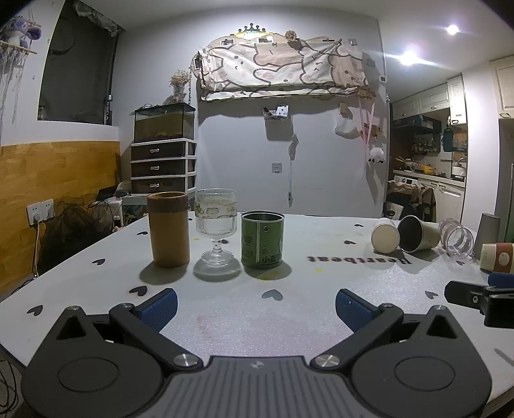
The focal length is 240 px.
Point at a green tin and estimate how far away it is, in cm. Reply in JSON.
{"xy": [262, 239], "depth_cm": 38.2}
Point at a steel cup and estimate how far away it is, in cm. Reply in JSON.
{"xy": [417, 232], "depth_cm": 43.7}
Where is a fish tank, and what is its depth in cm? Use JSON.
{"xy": [163, 124], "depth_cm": 110.5}
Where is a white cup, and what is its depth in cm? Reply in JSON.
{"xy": [385, 237], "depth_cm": 45.0}
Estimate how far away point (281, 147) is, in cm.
127.0
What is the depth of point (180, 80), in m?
1.086
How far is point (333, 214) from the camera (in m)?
1.353
